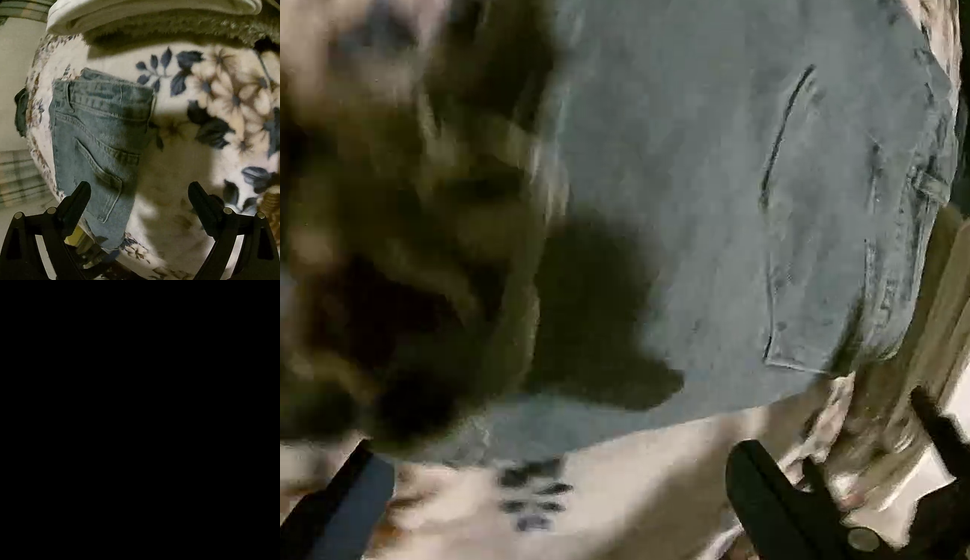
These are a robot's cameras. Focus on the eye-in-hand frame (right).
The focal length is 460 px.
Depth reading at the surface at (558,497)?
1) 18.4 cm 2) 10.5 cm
1
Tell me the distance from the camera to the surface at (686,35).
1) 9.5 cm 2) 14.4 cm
2
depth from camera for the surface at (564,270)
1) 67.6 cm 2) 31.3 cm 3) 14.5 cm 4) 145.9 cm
3
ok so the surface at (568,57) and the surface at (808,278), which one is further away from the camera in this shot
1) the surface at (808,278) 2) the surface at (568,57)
1
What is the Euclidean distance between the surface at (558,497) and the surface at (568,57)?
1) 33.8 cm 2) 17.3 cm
2
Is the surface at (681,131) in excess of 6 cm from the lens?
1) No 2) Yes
2
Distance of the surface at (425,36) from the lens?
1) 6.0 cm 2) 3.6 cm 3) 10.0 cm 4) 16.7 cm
3
